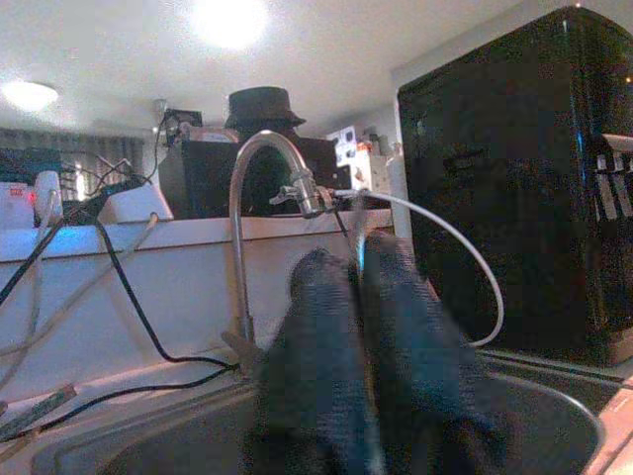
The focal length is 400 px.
> Range to the faucet @ 237,210, in cm? Just the number.
57.0
> the camera and the point at 200,391 less than 30 cm apart? True or false?
false
> What's the depth to the point at 112,351, in cm? Just the number.
50.6
